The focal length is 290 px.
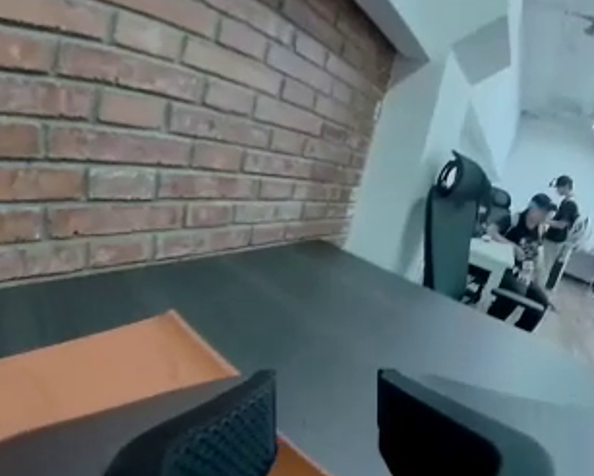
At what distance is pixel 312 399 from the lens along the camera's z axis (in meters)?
0.315

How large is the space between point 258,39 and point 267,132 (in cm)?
19.6

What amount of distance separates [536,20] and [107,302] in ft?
13.239

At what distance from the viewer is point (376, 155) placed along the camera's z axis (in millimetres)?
997

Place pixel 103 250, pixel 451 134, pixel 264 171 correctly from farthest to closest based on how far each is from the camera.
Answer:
pixel 451 134, pixel 264 171, pixel 103 250

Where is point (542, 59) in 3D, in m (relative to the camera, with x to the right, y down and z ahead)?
(3.151, -2.376, 2.695)

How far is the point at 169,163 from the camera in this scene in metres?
0.491

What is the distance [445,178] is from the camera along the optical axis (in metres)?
1.020

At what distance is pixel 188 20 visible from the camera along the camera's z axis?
410 mm

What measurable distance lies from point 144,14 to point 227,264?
0.470 m

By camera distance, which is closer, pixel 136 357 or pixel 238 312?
pixel 136 357

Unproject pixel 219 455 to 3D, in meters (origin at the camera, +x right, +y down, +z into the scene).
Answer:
(-0.020, 0.054, 0.063)

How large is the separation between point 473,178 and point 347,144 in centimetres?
49.4

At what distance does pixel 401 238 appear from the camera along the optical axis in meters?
0.989

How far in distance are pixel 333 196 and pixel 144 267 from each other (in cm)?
60.7

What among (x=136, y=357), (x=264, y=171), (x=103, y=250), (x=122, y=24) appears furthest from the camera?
(x=264, y=171)

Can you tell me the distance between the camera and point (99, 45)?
0.334m

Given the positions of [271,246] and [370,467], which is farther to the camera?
[271,246]

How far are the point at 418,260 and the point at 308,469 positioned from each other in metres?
1.123

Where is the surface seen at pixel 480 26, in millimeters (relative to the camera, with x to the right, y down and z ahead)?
(581, -696, 716)

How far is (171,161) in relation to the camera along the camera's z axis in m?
0.493

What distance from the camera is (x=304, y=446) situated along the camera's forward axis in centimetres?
25.5

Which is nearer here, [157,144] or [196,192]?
[157,144]
